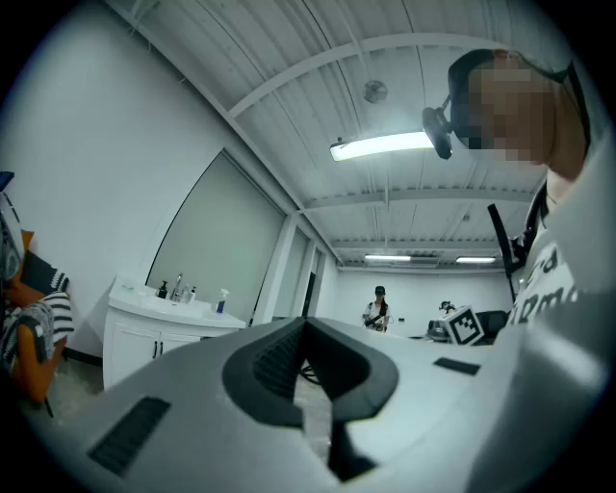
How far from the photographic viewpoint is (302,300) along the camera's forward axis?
115.74 inches

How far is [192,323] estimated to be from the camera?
74.4cm

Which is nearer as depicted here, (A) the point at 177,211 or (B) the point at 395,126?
(A) the point at 177,211

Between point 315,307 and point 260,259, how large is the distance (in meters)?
2.15

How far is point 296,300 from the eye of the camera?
2.98 meters

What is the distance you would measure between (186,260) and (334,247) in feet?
11.17

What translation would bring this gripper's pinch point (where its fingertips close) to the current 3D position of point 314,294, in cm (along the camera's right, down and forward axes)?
(21.6, 121.3, 362.3)

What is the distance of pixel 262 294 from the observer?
220.9cm

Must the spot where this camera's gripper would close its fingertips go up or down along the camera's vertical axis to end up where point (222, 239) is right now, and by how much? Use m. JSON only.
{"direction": "up", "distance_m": 0.143}

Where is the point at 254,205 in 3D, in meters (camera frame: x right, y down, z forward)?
(-0.777, -0.622, 2.094)

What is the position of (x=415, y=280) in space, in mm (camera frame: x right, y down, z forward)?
(3428, 1073, 3856)

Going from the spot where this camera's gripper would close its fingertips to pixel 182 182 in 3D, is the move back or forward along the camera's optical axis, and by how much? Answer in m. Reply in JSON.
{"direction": "forward", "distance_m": 0.946}

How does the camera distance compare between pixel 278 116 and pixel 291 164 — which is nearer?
pixel 278 116

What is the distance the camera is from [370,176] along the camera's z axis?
1.90 metres

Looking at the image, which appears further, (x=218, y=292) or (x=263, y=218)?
(x=263, y=218)

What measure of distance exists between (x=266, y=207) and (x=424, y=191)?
8.285 feet

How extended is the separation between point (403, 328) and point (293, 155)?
502.6cm

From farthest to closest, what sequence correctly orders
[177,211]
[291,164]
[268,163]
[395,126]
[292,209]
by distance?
1. [292,209]
2. [291,164]
3. [268,163]
4. [395,126]
5. [177,211]

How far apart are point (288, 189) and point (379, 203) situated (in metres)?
1.47

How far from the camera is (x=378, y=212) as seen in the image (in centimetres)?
256.2

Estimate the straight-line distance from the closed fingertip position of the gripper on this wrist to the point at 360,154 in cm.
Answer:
167.9

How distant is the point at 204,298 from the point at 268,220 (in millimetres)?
1492

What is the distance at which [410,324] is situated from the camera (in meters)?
3.40

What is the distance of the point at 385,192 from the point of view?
1802 mm

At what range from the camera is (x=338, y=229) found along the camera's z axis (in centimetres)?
345.8

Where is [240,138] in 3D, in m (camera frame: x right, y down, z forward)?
(-0.872, -1.443, 1.569)

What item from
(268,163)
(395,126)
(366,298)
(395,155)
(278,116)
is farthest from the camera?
(366,298)
